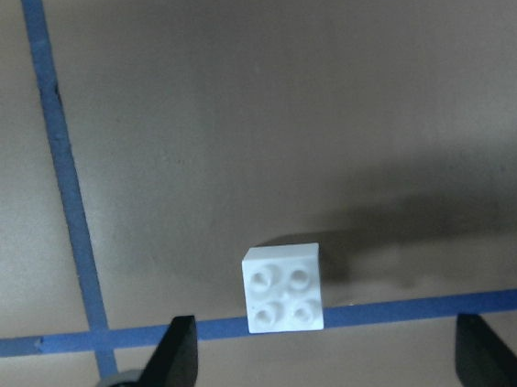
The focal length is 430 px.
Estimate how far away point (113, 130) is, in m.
0.19
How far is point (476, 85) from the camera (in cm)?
17.7
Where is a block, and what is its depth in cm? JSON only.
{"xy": [280, 274], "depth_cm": 16.9}
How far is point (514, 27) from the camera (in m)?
0.17
